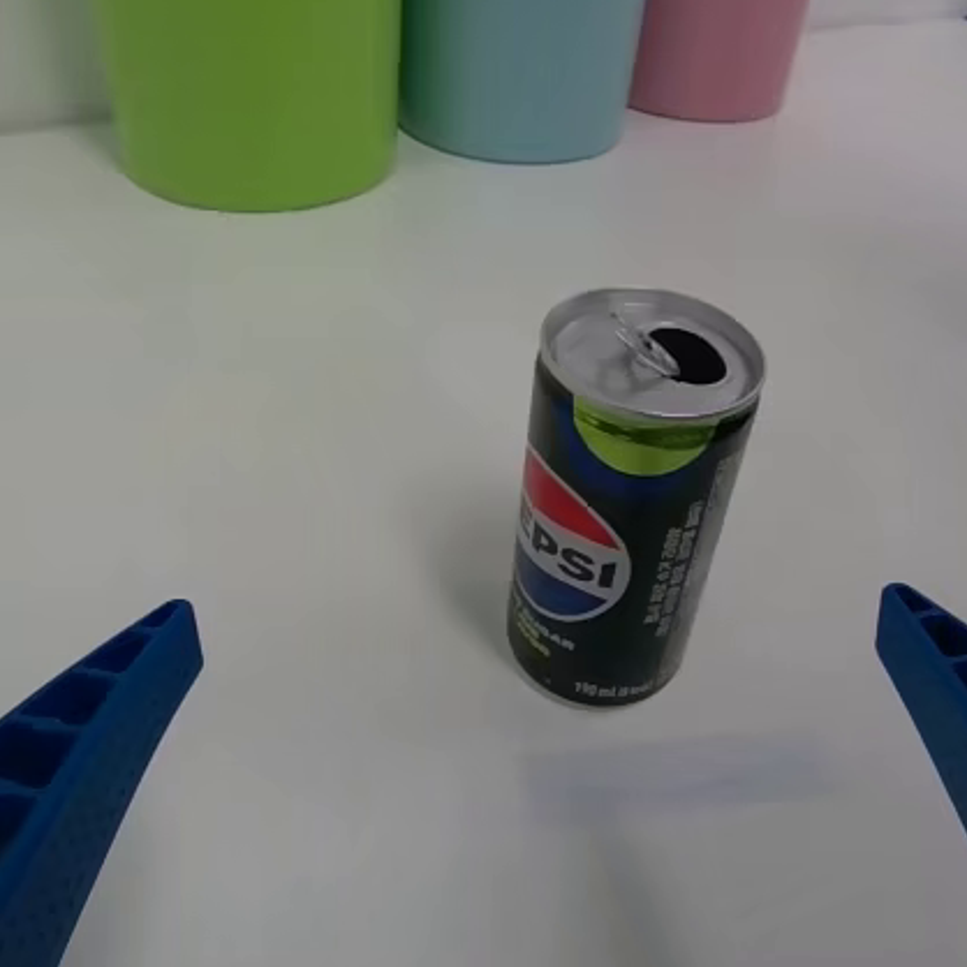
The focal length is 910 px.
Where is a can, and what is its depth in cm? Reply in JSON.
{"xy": [637, 438], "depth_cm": 19.2}
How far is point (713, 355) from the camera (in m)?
0.213
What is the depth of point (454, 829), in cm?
21.5
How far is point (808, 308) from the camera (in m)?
0.432
